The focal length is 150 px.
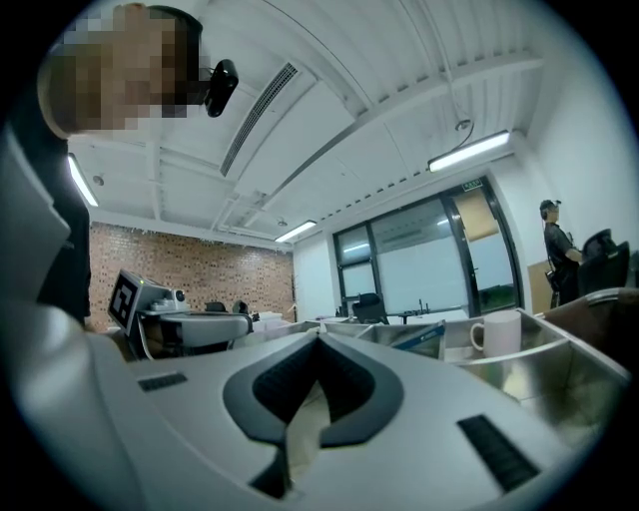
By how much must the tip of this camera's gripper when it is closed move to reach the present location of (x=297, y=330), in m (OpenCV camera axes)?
(-0.098, 0.293, 0.543)

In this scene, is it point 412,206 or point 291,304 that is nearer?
point 412,206

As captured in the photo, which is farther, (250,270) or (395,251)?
(250,270)

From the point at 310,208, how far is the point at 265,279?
2.26m

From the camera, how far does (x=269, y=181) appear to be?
175.4cm

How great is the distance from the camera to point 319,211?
10.452ft

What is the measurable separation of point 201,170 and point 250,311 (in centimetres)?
318.6

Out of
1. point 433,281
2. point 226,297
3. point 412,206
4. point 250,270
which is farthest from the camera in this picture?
point 250,270

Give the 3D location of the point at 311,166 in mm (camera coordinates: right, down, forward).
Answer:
(-110, -1104, 1703)

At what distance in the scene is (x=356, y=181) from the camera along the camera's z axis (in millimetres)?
2361

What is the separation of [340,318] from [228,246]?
121.58 inches

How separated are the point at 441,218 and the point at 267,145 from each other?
2937 millimetres

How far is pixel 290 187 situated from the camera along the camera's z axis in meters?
2.06

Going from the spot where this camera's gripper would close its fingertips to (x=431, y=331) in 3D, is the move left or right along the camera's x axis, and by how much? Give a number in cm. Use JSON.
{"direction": "right", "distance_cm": 25.9}

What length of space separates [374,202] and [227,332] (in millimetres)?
3075

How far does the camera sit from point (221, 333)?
0.432 feet

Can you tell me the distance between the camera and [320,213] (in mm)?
3291

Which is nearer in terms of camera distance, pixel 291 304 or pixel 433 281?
pixel 433 281

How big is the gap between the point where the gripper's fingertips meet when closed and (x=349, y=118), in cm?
160.7

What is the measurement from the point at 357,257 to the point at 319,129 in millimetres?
2661

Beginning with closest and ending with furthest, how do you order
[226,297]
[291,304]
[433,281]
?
[433,281], [226,297], [291,304]

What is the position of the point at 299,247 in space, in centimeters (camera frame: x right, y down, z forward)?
(-62.6, -25.8, 448.1)

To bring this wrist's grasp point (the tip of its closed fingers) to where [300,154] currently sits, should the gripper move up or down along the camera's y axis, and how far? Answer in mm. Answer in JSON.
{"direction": "up", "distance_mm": 1128}

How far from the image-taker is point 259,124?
103.8cm

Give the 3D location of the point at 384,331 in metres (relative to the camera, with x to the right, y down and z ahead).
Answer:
(0.203, 0.239, 0.423)

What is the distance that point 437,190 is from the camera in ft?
7.28

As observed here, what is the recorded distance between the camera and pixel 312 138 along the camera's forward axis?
124.2cm
